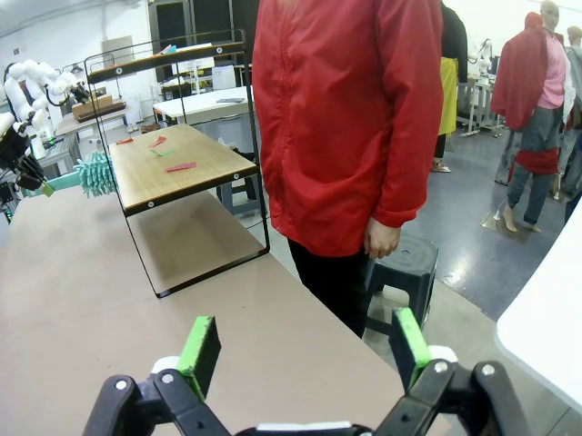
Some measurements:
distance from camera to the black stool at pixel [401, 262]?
I'd say 121.6cm.
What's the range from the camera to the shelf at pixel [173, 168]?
50.1cm or so.
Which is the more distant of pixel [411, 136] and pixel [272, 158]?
Pixel [272, 158] is deeper.
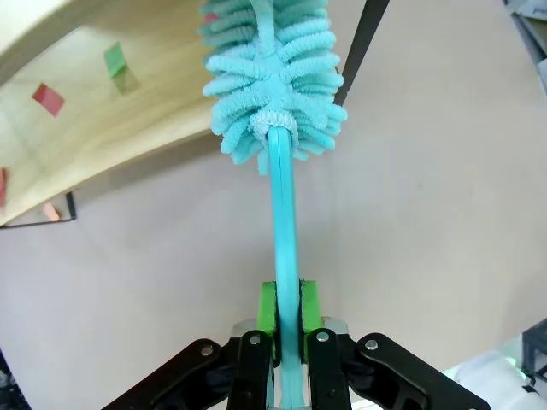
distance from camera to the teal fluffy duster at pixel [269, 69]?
I'd say 11.9cm.
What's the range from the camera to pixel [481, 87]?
37.0cm or so.
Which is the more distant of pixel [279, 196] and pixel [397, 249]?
Pixel [397, 249] is deeper.
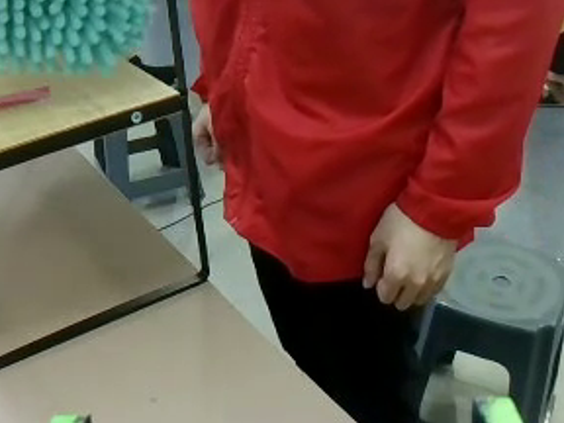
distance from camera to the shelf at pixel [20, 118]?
I'd say 46.2cm.
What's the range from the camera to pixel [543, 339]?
117.8cm or so.
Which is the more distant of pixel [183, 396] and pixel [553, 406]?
Pixel [553, 406] is deeper.
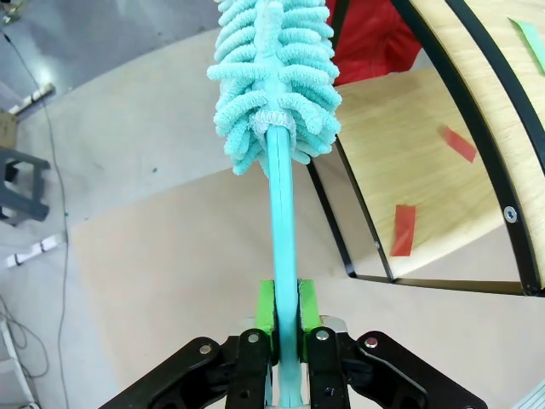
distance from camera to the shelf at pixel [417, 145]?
I'd say 28.8cm.
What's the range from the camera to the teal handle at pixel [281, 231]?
12.6cm or so.
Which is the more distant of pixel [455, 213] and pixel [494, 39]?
Pixel [455, 213] is deeper.
